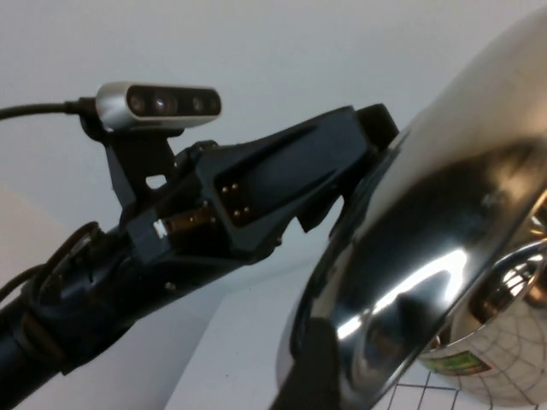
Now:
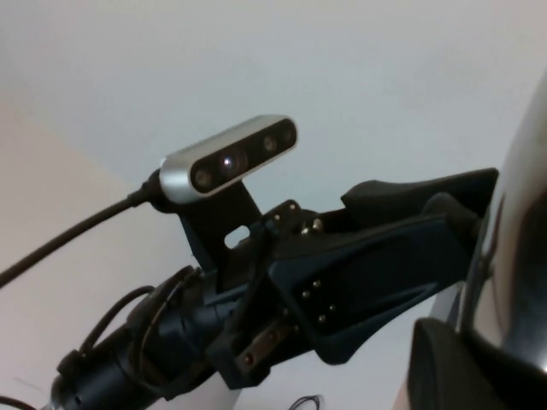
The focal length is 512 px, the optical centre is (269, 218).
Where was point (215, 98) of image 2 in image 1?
hidden
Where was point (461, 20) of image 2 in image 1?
[361, 29]
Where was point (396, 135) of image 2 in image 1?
hidden
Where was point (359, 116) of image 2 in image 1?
[273, 124]
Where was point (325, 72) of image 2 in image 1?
[240, 78]
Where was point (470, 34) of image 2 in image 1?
[369, 42]
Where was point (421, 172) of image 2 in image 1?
hidden
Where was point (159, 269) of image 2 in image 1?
hidden
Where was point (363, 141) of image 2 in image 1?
hidden
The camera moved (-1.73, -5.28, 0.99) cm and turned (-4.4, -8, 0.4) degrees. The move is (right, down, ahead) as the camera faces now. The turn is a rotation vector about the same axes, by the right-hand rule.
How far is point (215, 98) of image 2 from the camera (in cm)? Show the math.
Match in image 1: hidden, so can't triangulate
Estimated depth ≈ 76.2 cm
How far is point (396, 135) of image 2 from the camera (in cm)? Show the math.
Match in image 1: hidden, so can't triangulate
Estimated depth ≈ 72.3 cm
